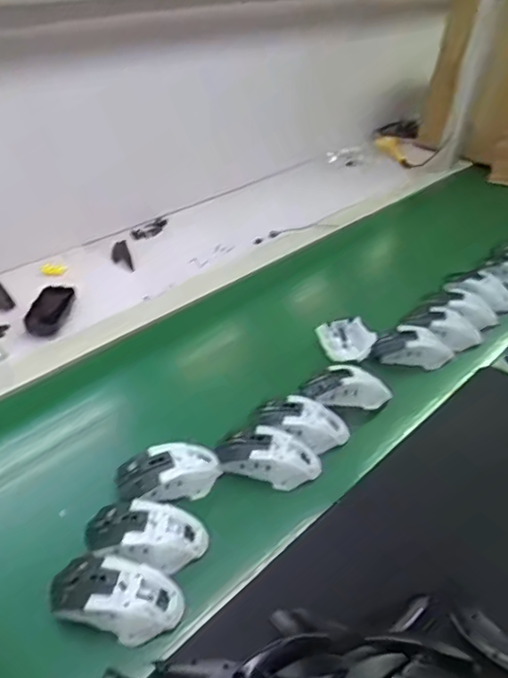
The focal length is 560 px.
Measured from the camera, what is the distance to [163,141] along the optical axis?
73.89 inches

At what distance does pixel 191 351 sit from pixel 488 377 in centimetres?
176.0

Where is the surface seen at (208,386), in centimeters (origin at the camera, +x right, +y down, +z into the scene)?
(-21.3, 22.1, 255.8)

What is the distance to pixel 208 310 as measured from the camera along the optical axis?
7.643 feet

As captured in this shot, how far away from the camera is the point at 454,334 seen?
88.7 centimetres

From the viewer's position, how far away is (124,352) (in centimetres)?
249.1

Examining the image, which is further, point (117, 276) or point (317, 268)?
point (317, 268)

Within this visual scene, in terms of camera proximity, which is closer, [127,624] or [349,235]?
[127,624]

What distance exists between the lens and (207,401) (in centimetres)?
260.9

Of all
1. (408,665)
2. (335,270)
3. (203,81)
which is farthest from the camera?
(335,270)

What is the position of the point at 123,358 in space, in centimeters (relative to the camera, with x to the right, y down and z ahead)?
(-59.2, 8.9, 250.7)

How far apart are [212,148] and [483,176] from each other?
79.1 centimetres

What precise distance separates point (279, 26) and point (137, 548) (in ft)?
4.618

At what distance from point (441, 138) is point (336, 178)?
268 millimetres

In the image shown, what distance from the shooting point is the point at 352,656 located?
0.424 m

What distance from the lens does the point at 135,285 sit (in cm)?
110.7

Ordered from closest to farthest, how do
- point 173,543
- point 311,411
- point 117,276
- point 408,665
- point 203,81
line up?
point 408,665 → point 173,543 → point 311,411 → point 117,276 → point 203,81

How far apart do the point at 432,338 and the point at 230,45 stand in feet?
3.754

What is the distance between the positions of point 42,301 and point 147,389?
5.952 feet

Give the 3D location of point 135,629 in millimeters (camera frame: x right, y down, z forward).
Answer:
(-99, 244, 445)

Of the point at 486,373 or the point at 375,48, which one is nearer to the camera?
the point at 486,373

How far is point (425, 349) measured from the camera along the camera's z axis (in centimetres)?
82.4

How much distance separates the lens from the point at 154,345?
8.118 feet
